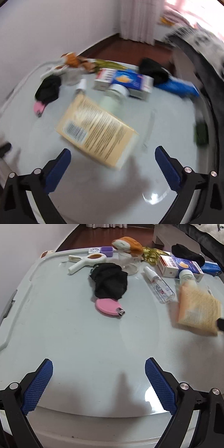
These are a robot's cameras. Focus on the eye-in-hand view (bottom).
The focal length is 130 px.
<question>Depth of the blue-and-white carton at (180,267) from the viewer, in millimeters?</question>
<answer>219 millimeters.</answer>
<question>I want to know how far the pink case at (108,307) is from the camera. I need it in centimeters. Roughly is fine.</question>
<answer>20 centimeters.</answer>
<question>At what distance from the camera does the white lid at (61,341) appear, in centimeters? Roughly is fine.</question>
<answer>18 centimeters.</answer>
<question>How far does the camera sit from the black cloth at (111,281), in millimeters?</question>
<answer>204 millimeters.</answer>
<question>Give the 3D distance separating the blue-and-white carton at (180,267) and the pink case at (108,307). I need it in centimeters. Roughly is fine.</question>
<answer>19 centimeters.</answer>
